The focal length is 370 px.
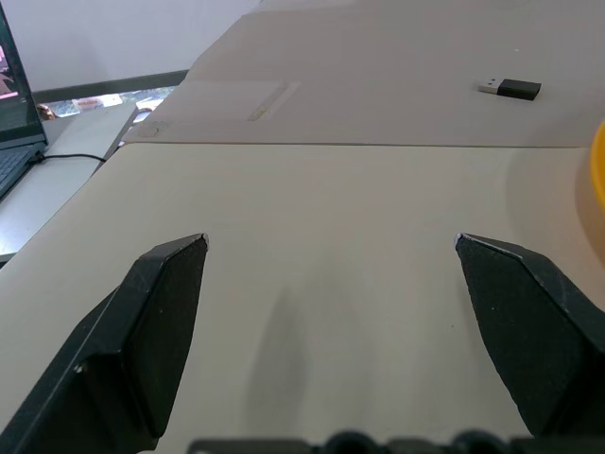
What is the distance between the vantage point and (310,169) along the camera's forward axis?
0.215 m

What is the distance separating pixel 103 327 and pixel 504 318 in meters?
0.080

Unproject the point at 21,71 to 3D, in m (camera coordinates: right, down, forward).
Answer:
(-0.484, -0.270, 0.637)

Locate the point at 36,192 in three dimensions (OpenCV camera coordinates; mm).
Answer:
(-402, -53, 560)

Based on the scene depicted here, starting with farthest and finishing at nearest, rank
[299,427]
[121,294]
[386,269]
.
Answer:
1. [386,269]
2. [299,427]
3. [121,294]

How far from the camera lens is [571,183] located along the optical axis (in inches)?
6.55

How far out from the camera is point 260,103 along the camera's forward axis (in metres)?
0.291

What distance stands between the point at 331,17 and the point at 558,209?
363 millimetres

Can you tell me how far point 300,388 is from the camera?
124mm

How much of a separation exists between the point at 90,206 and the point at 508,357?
0.234 m

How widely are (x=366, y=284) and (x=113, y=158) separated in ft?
0.702

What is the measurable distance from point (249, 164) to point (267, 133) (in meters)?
0.035

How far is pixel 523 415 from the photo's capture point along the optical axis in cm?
7.4

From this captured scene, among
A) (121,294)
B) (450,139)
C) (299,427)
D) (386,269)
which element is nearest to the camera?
(121,294)

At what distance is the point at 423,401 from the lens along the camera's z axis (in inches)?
4.32

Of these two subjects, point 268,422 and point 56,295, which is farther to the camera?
point 56,295

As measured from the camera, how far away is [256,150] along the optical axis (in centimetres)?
24.1

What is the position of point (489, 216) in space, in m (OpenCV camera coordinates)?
(0.081, -0.005, 0.162)

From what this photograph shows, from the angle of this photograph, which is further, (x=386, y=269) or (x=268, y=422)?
(x=386, y=269)

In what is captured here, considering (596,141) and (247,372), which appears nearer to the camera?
(247,372)

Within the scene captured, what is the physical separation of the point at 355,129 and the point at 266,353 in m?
0.157

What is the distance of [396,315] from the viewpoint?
0.134 metres

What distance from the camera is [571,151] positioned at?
0.182 meters
